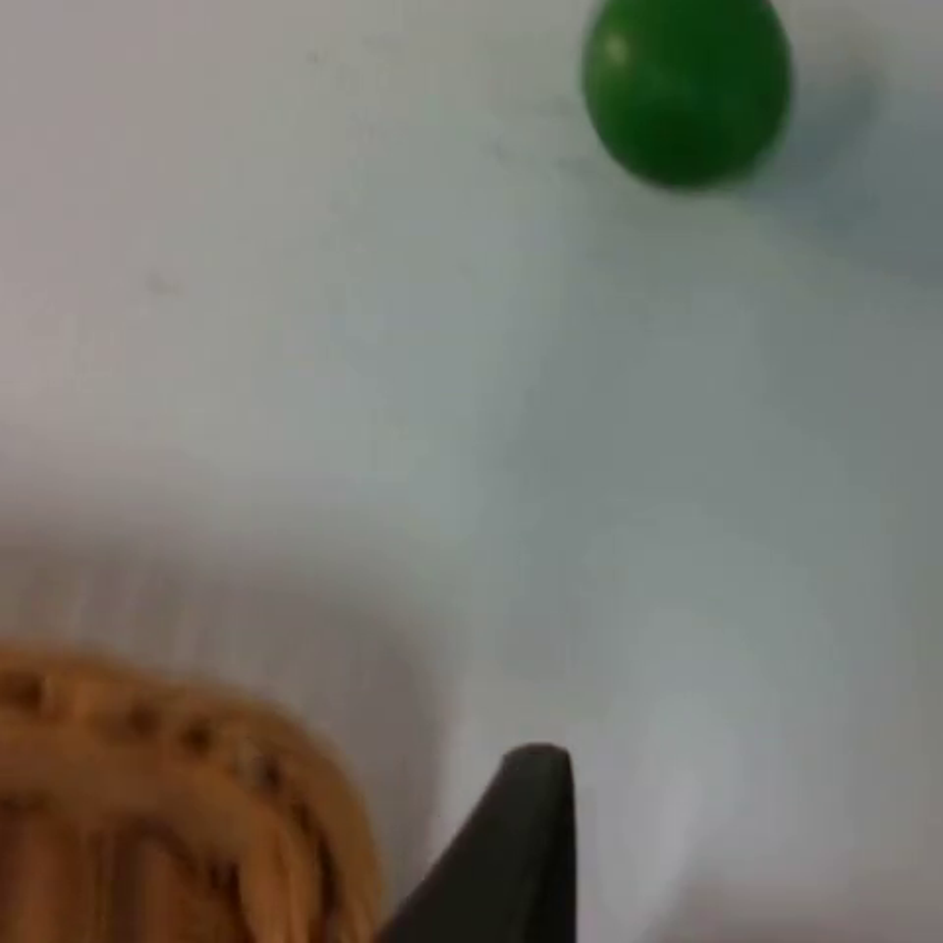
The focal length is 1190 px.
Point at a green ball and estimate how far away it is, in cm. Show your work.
Position in the image: (682, 77)
Opposite edges: (584, 94), (788, 94)
Apparent span = 788 - 584 = 204 px
True span ≈ 4.2 cm
Depth = focal length * true span / apparent span = 1190 * 4.2 / 204 = 24.5 cm
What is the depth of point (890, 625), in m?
0.260
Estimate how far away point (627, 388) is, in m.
0.267
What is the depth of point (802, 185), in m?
0.271
